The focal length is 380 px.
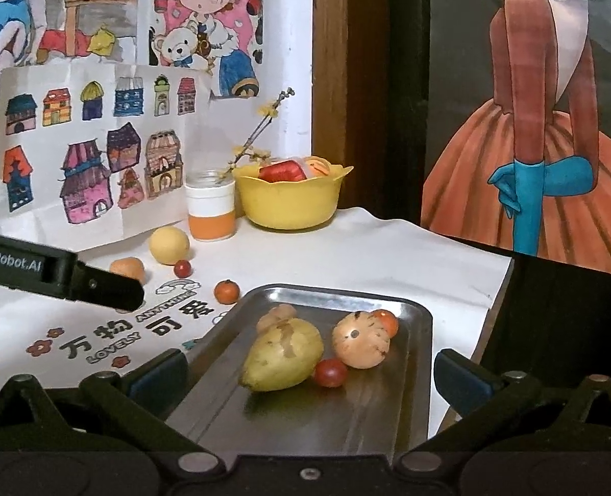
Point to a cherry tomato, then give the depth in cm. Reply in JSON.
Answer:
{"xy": [330, 373], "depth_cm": 29.4}

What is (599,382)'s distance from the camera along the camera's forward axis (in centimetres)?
6.9

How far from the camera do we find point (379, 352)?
0.303 metres

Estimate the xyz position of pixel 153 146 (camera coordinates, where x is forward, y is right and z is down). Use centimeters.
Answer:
(54.5, -23.5, -15.8)

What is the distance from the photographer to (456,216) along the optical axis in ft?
2.897

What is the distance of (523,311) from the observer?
845 millimetres

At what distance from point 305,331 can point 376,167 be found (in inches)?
26.58

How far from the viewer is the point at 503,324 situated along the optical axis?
886 mm

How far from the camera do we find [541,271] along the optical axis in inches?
31.22

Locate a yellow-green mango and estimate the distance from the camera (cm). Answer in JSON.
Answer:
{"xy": [284, 356], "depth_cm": 28.0}

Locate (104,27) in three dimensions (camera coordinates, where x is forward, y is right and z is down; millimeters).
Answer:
(421, -285, -316)

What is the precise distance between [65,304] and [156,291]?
12.5 centimetres

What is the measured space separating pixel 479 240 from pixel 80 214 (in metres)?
0.840

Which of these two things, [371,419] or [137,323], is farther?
[137,323]

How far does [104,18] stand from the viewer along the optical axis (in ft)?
1.362

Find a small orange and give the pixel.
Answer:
[387, 321]

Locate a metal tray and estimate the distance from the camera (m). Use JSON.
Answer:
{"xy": [414, 317], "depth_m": 0.391}

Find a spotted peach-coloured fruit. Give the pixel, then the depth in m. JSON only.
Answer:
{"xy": [361, 340], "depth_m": 0.307}

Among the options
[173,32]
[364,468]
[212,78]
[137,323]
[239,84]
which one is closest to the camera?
[364,468]

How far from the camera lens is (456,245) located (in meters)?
0.609

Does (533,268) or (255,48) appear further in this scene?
(533,268)

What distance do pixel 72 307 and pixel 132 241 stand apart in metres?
0.181
